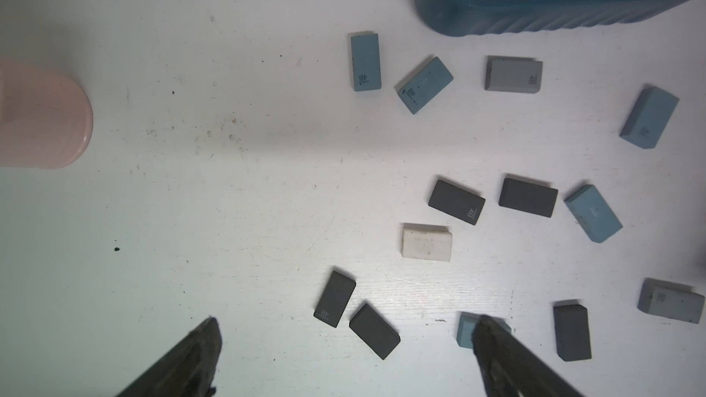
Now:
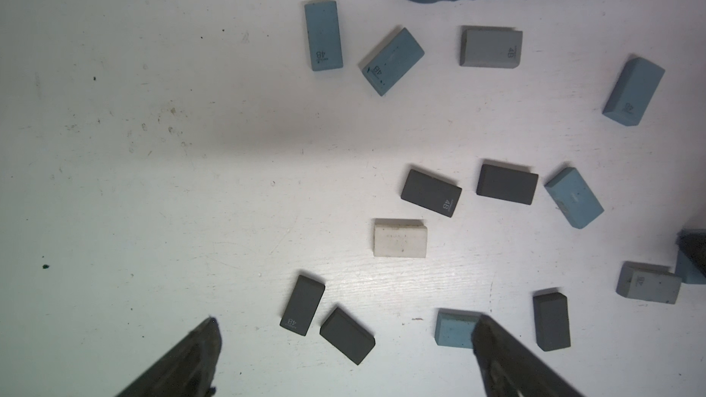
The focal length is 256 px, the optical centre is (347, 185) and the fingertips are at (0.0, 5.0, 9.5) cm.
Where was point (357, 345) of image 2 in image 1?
[383, 341]
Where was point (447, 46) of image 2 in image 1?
[474, 72]
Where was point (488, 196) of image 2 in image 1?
[509, 208]
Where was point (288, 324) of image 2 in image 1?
[321, 315]
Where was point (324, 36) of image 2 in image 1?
[366, 62]
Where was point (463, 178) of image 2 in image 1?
[487, 189]
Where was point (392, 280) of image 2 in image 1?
[417, 281]
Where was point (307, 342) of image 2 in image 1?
[336, 335]
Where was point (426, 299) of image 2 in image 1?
[449, 302]
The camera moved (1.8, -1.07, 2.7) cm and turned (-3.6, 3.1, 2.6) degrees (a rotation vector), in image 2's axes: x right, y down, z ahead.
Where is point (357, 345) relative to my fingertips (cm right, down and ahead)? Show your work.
In image 1: (383, 341)
Lens distortion: small
Corrected for the turn = (383, 341) rotated by (3.6, -3.1, -2.6) degrees = (374, 317)
Disparity in y = 317 − 345 = -28 px
Pixels from centre = 317 − 185 = 132 px
Depth = (focal length × move down − pixels from centre × move ahead) / disparity = (256 × (-1.07) − 132 × 2.7) / (-28) = (-273.92 − 356.4) / (-28) = -630.32 / (-28) = 22.5 cm
Right of the camera ≈ 0.9 cm
Down from the camera ≈ 13.1 cm
From the fingertips = (right, down, depth) − fingertips = (0.9, 13.1, 22.5) − (0.0, 5.0, 9.5) = (0.9, 8.1, 13.0) cm
Between the fingers? no
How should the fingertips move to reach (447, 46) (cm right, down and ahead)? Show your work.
In image 1: (474, 72)
Lens distortion: small
Corrected for the turn = (474, 72) rotated by (3.6, -3.1, -2.6) degrees = (455, 50)
Disparity in x = 455 − 447 = 8 px, too small to triangulate
Depth by eye ≈ 20.7 cm
Right of the camera ≈ 8.1 cm
Down from the camera ≈ -10.6 cm
From the fingertips = (right, down, depth) − fingertips = (8.1, -10.6, 20.7) − (0.0, 5.0, 9.5) = (8.1, -15.6, 11.2) cm
Between the fingers? no
